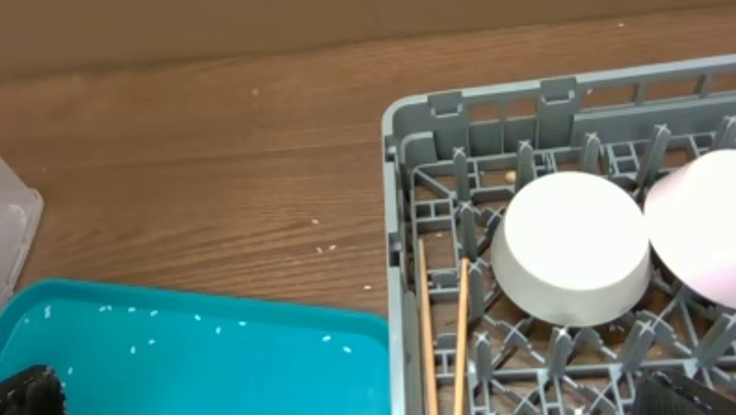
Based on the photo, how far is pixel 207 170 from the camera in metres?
0.661

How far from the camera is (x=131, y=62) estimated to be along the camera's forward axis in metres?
0.783

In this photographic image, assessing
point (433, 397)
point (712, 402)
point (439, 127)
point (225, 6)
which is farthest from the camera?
point (225, 6)

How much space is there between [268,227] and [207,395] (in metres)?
0.169

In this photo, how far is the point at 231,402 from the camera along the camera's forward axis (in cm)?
50.9

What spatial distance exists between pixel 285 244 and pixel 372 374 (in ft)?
0.522

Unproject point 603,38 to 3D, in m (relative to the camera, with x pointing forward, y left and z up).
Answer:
(0.661, -0.258, 0.186)

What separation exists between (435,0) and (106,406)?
53.0cm

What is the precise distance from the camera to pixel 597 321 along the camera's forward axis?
0.439 meters

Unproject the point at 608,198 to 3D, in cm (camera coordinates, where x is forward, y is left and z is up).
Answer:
(44.5, -17.5, 0.7)

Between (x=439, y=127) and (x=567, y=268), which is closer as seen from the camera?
(x=567, y=268)

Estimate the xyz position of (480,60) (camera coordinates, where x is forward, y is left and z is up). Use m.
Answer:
(0.677, -0.126, 0.166)

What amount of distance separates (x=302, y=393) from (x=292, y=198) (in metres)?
0.201

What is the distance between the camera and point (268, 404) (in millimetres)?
502

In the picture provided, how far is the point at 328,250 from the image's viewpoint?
22.73 inches

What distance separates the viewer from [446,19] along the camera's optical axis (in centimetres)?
69.4

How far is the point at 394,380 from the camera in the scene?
0.395m

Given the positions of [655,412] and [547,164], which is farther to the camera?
[547,164]

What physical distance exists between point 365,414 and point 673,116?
365 millimetres

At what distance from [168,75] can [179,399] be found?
0.426 m

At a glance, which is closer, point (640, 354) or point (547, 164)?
point (640, 354)

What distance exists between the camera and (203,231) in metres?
0.617

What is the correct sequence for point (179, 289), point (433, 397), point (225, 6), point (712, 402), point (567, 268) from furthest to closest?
point (225, 6), point (179, 289), point (433, 397), point (567, 268), point (712, 402)
